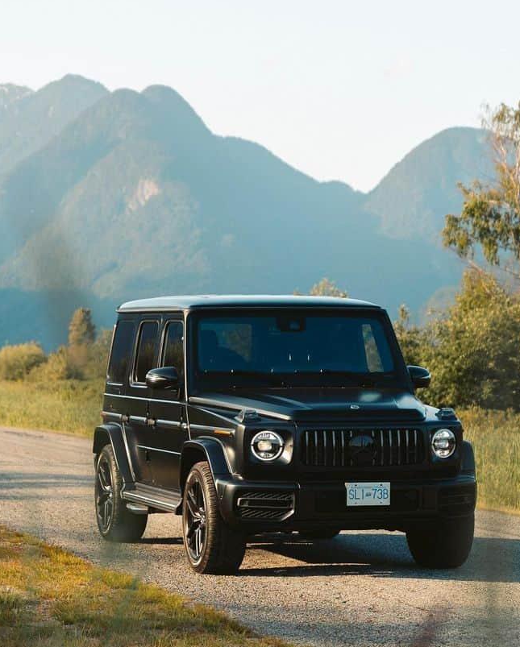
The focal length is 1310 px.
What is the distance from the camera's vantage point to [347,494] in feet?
31.9

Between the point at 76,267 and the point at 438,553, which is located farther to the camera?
the point at 438,553

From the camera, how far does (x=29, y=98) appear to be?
3.34 metres

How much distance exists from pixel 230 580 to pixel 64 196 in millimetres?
8164

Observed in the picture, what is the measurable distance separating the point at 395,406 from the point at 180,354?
2.08m

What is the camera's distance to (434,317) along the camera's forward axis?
56.3 m

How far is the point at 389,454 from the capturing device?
32.5ft

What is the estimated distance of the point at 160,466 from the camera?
36.9 ft

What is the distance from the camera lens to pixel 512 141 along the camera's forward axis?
58.9 meters

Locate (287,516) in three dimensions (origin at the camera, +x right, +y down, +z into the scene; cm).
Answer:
(20, 143, 966)

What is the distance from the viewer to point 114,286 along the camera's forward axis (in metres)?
2.44

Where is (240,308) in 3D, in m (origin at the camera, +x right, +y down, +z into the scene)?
(-0.17, -0.13, 11.24)

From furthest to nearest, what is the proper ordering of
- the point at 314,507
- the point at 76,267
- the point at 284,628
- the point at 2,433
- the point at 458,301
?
the point at 458,301
the point at 2,433
the point at 314,507
the point at 284,628
the point at 76,267

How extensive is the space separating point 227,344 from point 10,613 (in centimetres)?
401

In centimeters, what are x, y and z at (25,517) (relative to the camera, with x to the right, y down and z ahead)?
(-47, 39, 262)

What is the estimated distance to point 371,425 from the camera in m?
9.91

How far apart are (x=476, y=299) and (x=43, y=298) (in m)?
57.6

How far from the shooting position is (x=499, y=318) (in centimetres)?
5156

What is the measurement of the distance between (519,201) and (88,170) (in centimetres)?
5585

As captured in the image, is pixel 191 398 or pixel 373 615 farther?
pixel 191 398

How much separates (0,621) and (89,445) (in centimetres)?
1942

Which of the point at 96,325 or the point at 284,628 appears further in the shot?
the point at 284,628

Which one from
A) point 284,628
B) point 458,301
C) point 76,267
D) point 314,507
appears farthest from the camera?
point 458,301
